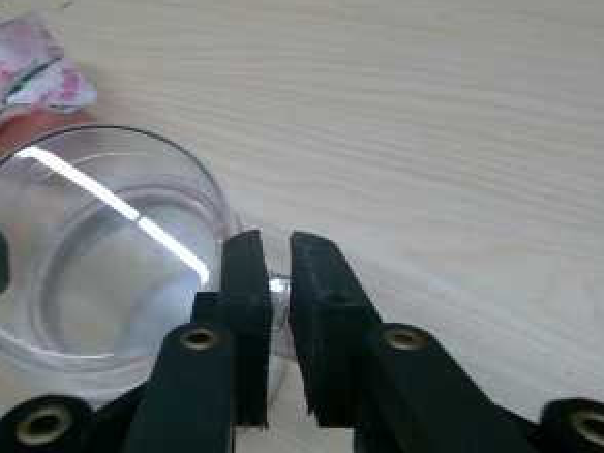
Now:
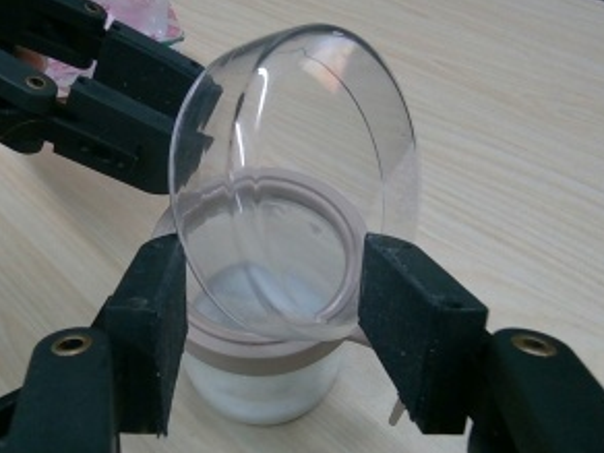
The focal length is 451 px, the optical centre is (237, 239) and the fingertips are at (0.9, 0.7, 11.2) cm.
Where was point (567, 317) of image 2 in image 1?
[518, 243]
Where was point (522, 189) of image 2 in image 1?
[451, 117]
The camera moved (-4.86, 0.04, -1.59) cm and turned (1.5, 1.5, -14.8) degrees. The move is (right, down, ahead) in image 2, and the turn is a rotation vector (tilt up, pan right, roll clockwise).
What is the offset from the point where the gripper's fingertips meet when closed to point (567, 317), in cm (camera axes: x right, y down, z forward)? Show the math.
In image 1: (518, 243)
Lens distortion: small
With the camera's turn undone = (518, 243) rotated by (-1.5, -1.5, 14.8) degrees = (491, 324)
Shift in x = 491 - 567 = -76 px
Pixels from centre = 491 - 237 = 254 px
Depth = (focal length · move right - pixels from centre · move ahead) / shift = (451 · (-4.86) - 254 · (-1.59)) / (-76) = (-2191.86 - (-403.86)) / (-76) = -1788 / (-76) = 23.5 cm
Right of the camera ≈ 17.4 cm
Down from the camera ≈ 4.1 cm
From the fingertips = (right, down, depth) - fingertips = (17.4, 4.1, 23.5) - (0.9, 0.7, 11.2) = (16.5, 3.4, 12.3) cm
Is that point where the fingertips would close? no
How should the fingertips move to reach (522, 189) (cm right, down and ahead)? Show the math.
In image 1: (451, 117)
Lens distortion: small
With the camera's turn undone = (451, 117) rotated by (-1.5, -1.5, 14.8) degrees = (458, 187)
Shift in x = 458 - 522 = -64 px
Pixels from centre = 458 - 237 = 221 px
Depth = (focal length · move right - pixels from centre · move ahead) / shift = (451 · (-4.86) - 221 · (-1.59)) / (-64) = (-2191.86 - (-351.39)) / (-64) = -1840.47 / (-64) = 28.8 cm
Right of the camera ≈ 18.4 cm
Down from the camera ≈ -3.2 cm
From the fingertips = (right, down, depth) - fingertips = (18.4, -3.2, 28.8) - (0.9, 0.7, 11.2) = (17.5, -3.9, 17.6) cm
Is that point where the fingertips would close? no
